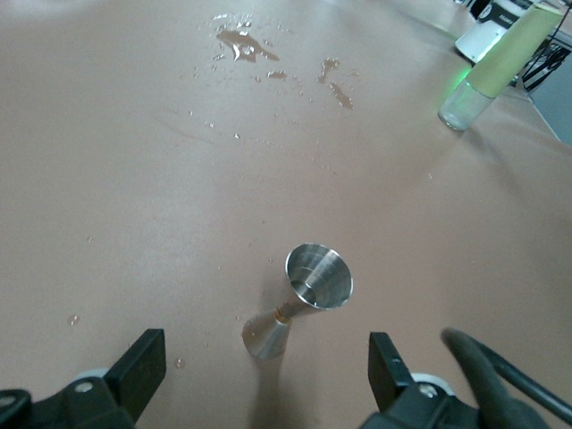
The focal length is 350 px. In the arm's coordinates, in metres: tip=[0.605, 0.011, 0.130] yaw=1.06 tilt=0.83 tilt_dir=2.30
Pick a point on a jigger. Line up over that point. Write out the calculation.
Jigger: pixel (318, 274)
Going straight down, the gripper lands at: (217, 406)
Gap right in the picture ~ 0.047 m
Gap up in the picture ~ 0.070 m
Picture right, in the arm's axes = (cos(yaw), sin(yaw)) = (cos(1.06), sin(1.06)) = (0.489, 0.872)
Picture up, in the arm's axes = (-sin(yaw), cos(yaw)) = (-0.872, 0.489)
Move = gap right * picture right + gap up * picture up = 0.047 * (0.489, 0.872) + 0.070 * (-0.872, 0.489) = (-0.038, 0.075) m
New position = tip + move = (0.605, 0.011) + (-0.038, 0.075) = (0.567, 0.086) m
Length of the move = sqrt((-0.038)**2 + 0.075**2) = 0.084 m
Lined up to begin with (within 0.02 m)? 0.084 >= 0.02, so no
